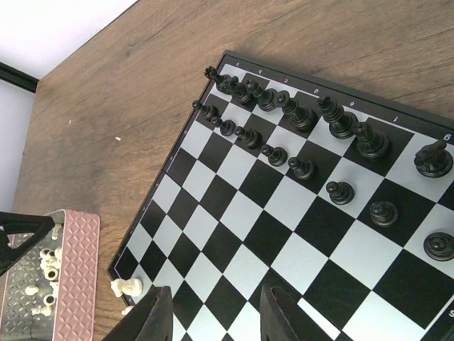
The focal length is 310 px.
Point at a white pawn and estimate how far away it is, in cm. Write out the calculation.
Pixel: (130, 288)
Edges: (111, 287), (142, 287)
Span in pixels = 142 − 111 = 31 px
Real span ≈ 3.1 cm
Distance from the camera = focal length × real span / span in pixels = 310 × 3.1 / 31 = 31.0 cm
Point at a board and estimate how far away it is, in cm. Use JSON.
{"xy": [227, 224], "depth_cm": 27.0}
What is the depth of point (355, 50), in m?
0.246
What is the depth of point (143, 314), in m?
0.072
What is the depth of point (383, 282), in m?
0.186
